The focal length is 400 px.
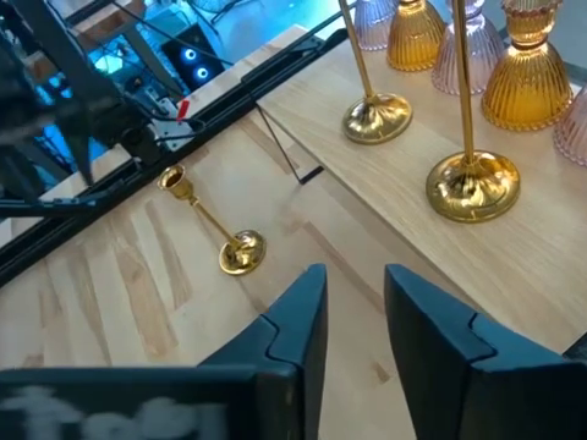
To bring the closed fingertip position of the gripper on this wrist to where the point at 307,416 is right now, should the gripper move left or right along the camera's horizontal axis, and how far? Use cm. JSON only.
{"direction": "left", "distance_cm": 1.7}

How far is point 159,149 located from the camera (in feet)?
2.330

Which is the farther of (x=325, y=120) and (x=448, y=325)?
(x=325, y=120)

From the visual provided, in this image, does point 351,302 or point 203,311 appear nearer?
point 351,302

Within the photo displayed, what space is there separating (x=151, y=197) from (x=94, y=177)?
6.48 inches

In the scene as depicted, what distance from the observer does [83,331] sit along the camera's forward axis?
566 mm

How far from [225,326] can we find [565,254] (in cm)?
36.6

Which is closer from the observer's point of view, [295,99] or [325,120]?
[325,120]

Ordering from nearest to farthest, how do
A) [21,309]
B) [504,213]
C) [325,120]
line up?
1. [504,213]
2. [325,120]
3. [21,309]

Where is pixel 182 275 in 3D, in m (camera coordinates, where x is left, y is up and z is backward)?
(0.150, -0.076, -0.557)

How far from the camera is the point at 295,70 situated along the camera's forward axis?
0.739 meters

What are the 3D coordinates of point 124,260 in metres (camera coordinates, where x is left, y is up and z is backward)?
(0.255, -0.062, -0.622)

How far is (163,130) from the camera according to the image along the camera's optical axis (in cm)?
75.5

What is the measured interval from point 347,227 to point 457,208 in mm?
226

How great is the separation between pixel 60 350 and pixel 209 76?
201.2 cm

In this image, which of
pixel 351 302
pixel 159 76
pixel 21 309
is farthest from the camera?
pixel 159 76

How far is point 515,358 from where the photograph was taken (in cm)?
5.7

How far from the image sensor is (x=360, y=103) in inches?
15.24

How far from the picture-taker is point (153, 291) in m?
0.560

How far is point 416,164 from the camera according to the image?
32.3 cm

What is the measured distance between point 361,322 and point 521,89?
26.6 centimetres

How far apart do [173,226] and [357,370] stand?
36.9cm

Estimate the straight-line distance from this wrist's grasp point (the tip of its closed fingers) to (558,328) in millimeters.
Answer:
174

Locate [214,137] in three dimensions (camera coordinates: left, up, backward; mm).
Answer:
(141, 150, -733)

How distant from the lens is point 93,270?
63.6cm

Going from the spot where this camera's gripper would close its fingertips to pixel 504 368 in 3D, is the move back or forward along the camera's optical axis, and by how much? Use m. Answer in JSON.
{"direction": "back", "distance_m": 0.055}

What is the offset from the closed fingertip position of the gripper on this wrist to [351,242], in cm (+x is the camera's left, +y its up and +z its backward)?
(-5.2, -0.9, -37.3)
